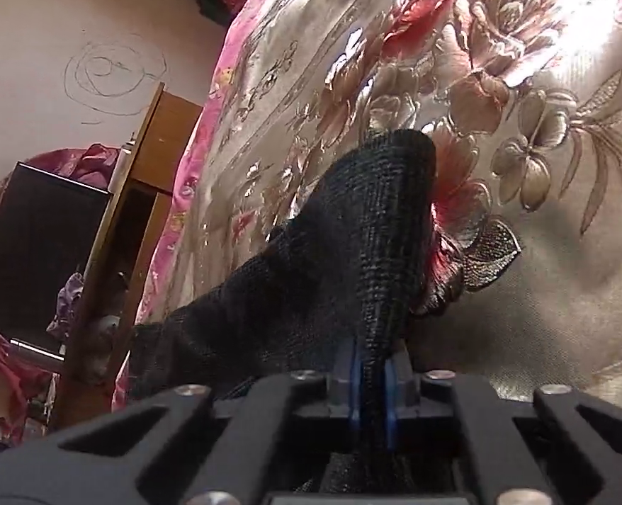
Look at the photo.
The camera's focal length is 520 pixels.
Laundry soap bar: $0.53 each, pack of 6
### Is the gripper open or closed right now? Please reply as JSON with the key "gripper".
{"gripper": "closed"}

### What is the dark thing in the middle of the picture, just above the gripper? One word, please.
Cloth

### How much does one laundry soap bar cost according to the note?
$0.53

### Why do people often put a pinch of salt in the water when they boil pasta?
It seasons the pasta as it cooks.

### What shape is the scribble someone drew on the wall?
Roughly circular loops

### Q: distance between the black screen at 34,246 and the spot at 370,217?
Approximately 6.3 feet.

